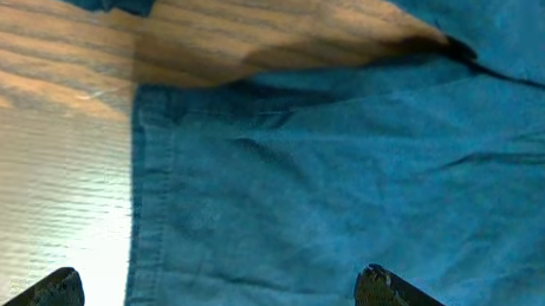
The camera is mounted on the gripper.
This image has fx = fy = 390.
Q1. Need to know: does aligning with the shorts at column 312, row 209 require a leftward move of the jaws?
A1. Nope.

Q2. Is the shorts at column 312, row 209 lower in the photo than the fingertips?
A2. Nope.

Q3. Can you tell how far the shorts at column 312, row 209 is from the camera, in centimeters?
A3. 22.8 cm.

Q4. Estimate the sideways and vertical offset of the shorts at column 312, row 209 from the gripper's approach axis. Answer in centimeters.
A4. Right 5.5 cm; down 5.9 cm.

